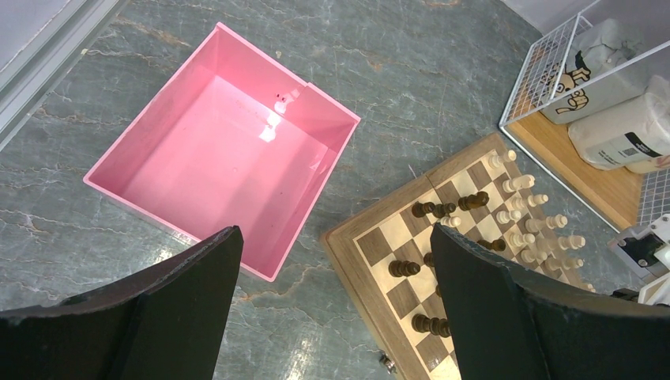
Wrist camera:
If a conveyor moved the dark pawn at pixel (400, 268) sideways until it reached the gripper, would it carry the dark pawn at pixel (400, 268) right or left in the camera image?
1) left 2) right
1) left
Relative to the dark pawn at pixel (400, 268), does the gripper go away from or toward it when sliding slightly right in the camera's view?
1) toward 2) away from
1) toward
